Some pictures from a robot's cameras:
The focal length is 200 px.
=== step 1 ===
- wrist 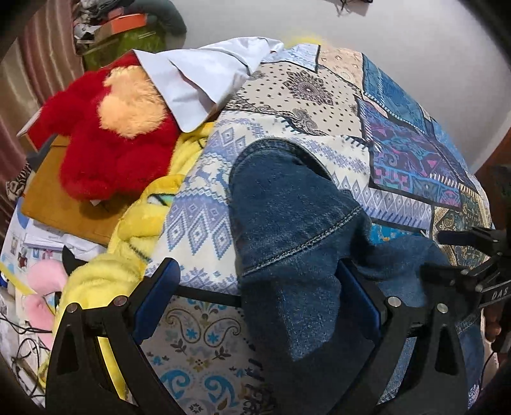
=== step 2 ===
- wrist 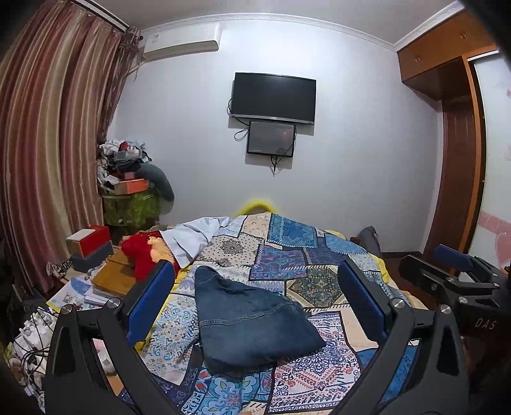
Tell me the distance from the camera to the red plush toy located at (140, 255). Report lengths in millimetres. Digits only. 611
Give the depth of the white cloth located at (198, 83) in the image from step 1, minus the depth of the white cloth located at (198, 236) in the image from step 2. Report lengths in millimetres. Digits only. -616
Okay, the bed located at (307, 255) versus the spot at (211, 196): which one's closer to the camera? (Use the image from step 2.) bed located at (307, 255)
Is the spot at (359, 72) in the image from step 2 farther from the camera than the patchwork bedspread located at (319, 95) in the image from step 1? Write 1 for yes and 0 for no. 1
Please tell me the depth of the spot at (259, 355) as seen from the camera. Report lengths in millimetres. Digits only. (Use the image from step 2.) 306
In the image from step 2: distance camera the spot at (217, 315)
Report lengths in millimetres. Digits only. 402
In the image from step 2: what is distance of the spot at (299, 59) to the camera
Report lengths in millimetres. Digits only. 1469
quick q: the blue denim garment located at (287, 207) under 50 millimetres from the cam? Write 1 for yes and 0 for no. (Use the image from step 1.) 0
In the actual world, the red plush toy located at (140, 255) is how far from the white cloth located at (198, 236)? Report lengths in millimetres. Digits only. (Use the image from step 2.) 313
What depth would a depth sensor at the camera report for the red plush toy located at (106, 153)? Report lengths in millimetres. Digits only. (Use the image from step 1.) 177
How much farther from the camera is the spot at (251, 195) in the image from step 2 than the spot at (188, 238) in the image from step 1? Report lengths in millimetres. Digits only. 1686
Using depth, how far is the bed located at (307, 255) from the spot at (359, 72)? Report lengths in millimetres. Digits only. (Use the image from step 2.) 1910
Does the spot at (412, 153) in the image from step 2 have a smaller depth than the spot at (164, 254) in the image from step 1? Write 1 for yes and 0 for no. 0
